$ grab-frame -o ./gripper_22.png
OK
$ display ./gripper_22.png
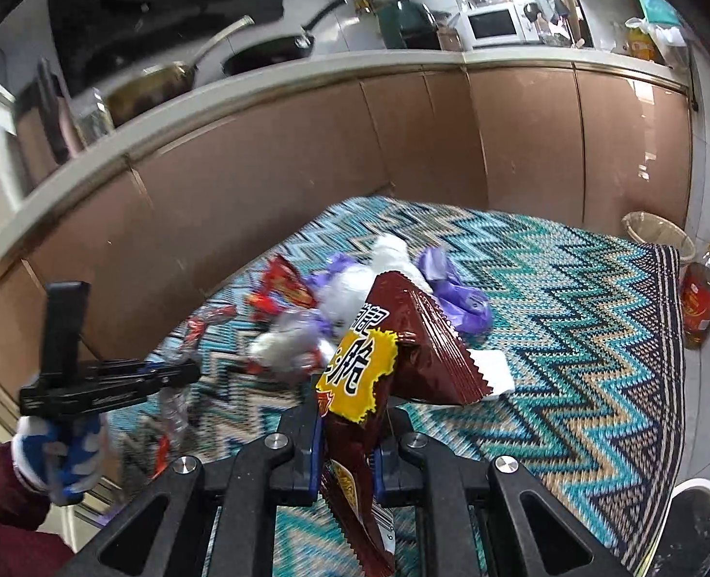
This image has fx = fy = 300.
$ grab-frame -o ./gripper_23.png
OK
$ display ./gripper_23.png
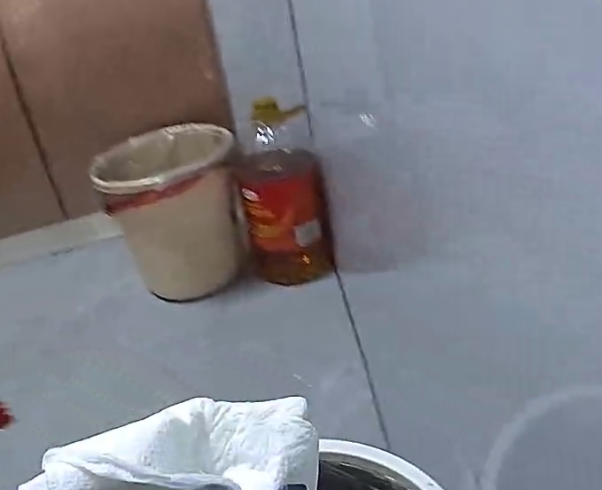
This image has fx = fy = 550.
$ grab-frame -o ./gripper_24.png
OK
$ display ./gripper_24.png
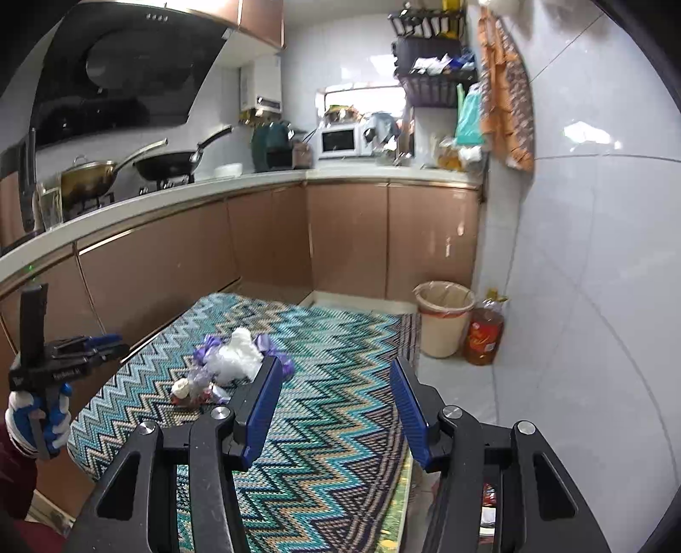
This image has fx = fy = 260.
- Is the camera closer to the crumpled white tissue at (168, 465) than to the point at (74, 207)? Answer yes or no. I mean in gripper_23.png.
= Yes.
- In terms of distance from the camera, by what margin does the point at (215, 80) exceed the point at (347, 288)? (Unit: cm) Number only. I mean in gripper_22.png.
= 58.3
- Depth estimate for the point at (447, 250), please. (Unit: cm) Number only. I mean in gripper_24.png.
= 122.4
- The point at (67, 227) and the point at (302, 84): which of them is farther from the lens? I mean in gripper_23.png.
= point at (67, 227)
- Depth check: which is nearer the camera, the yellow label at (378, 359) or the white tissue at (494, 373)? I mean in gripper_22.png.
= yellow label
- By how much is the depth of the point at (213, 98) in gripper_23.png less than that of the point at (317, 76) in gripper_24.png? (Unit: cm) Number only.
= 28.7
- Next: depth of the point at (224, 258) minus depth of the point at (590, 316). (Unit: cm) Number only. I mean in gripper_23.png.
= 88.0
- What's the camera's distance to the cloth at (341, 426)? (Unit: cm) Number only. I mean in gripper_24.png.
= 34.2
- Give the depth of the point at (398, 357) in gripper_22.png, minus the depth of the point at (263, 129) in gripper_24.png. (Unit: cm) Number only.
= -117.5
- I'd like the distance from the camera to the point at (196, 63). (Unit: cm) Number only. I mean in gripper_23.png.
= 114.7
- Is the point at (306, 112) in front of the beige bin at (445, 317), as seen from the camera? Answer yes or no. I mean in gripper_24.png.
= No.
